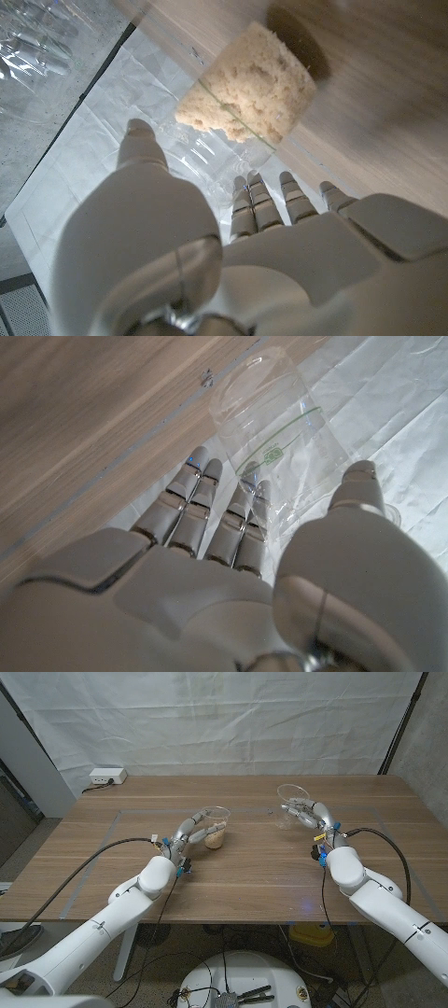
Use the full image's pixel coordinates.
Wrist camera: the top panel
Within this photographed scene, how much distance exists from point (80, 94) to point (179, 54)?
2.042 ft

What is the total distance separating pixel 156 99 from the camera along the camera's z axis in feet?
2.444

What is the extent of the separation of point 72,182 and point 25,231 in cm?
27.0

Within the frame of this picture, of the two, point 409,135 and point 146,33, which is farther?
point 146,33

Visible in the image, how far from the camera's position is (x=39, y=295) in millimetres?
1372

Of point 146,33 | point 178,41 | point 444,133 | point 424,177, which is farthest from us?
point 146,33

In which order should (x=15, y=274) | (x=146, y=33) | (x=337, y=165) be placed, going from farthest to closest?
(x=15, y=274)
(x=146, y=33)
(x=337, y=165)

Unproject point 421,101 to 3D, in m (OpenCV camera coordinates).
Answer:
(0.088, -0.027, 0.088)

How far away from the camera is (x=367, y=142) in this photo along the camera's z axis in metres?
0.150

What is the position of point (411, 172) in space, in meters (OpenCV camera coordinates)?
(0.128, 0.003, 0.134)

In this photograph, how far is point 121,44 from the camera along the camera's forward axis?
2.765 feet

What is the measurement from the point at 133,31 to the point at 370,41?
3.126 feet

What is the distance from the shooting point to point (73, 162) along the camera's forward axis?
32.42 inches

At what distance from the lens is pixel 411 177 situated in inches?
5.49

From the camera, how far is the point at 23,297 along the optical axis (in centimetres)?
131.6

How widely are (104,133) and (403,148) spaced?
2.871 feet

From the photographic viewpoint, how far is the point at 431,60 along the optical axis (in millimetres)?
72

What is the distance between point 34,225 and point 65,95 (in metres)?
0.479

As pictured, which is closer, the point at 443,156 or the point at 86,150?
the point at 443,156

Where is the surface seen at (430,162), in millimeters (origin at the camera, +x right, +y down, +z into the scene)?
(118, -3, 112)

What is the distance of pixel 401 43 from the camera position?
7.7 cm

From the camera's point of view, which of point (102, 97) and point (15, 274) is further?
point (15, 274)

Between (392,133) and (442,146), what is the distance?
0.99 inches
